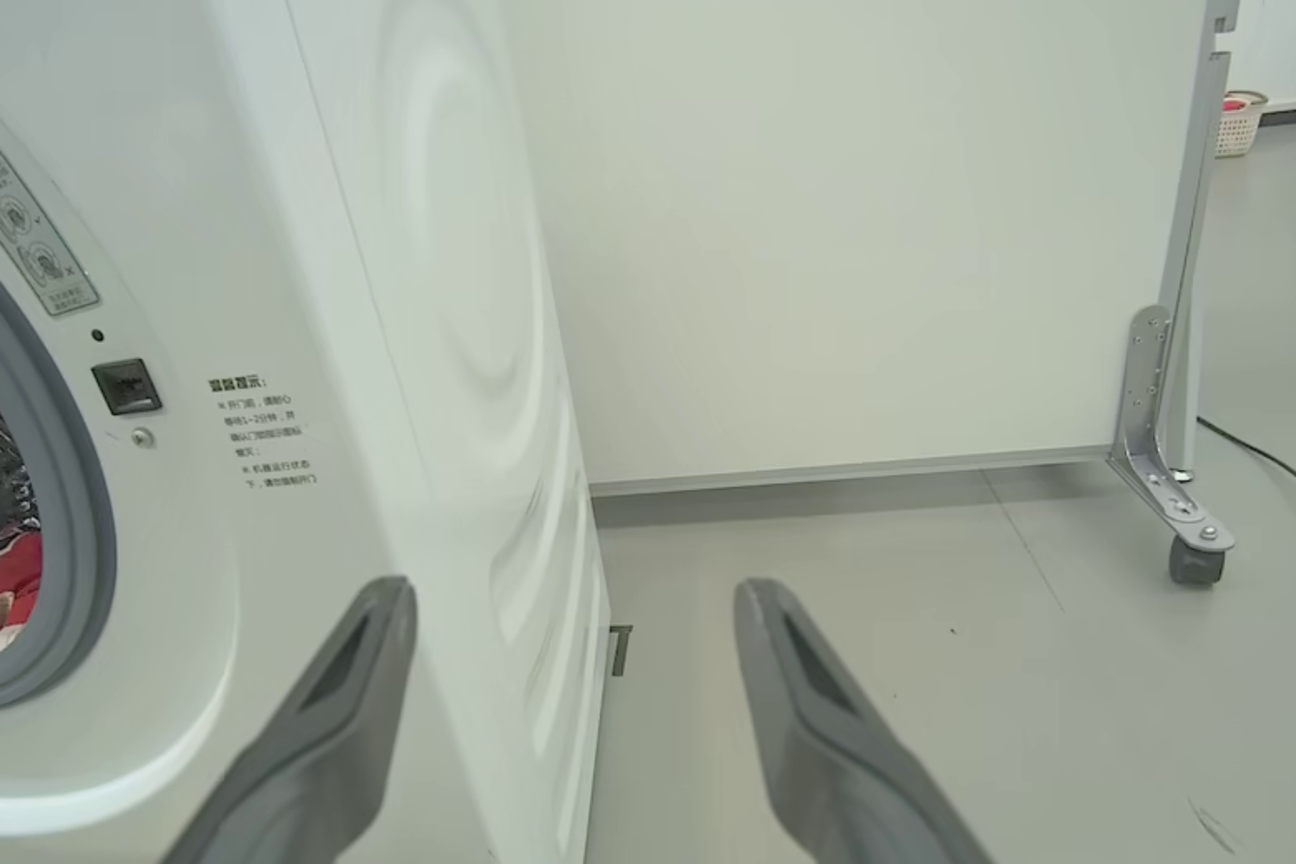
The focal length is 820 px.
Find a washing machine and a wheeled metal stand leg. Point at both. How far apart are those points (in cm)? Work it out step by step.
Washing machine: pixel (7, 231), depth: about 27.4 cm
Wheeled metal stand leg: pixel (1203, 542), depth: about 70.7 cm
Difference in the image plane: about 77.8 cm
Depth difference = 70.7 - 27.4 = 43.3 cm
Total distance = sqrt(difference in the image plane^2 + depth difference^2) = sqrt(77.8^2 + 43.3^2) = 89.0 cm
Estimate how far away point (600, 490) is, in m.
0.95
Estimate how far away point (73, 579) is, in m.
0.35
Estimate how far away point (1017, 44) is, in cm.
64.2
